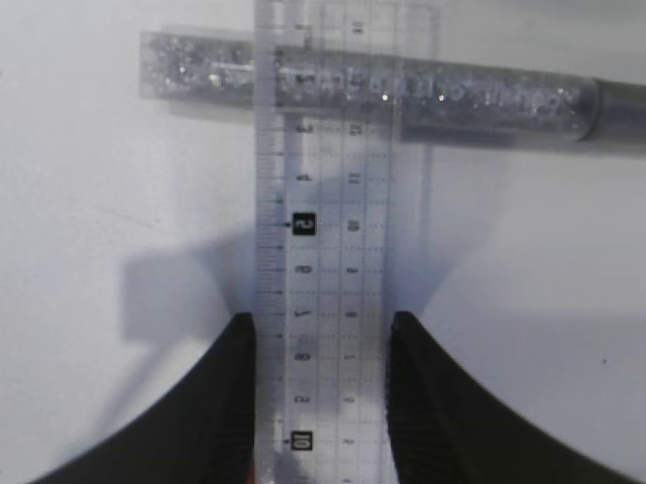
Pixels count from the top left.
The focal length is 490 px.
Give an estimate of the distance between the silver glitter glue pen at (384, 86) and pixel (283, 220). Answer in a sentence.
Taking depth into account, the silver glitter glue pen at (384, 86) and pixel (283, 220) are 35 millimetres apart.
So how far away from us is pixel (283, 220) in this picture? Answer in a sentence.
Pixel (283, 220) appears at a camera distance of 107 millimetres.
Say the depth of the silver glitter glue pen at (384, 86). Answer in a sentence.
The depth of the silver glitter glue pen at (384, 86) is 103 millimetres.
In this picture, how far from the camera is pixel (12, 317)? Answer in a sentence.
The camera sees pixel (12, 317) at a depth of 123 millimetres.
distance from camera to pixel (494, 208)? Answer in a sentence.
The distance from the camera to pixel (494, 208) comes out to 120 millimetres.
Let me know the depth of pixel (303, 148). Answer in a sentence.
Pixel (303, 148) sits 104 millimetres from the camera.
Would you say pixel (236, 154) sits under 80 millimetres away from the camera? True or false?
False
